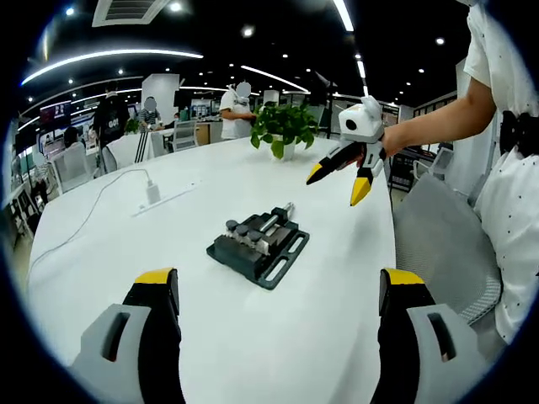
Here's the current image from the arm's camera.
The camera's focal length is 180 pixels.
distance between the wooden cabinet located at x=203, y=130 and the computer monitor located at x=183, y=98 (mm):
1251
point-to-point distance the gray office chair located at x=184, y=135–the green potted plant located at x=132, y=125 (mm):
1074
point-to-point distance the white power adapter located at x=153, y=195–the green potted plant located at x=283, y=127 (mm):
616
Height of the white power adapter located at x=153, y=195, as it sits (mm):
59
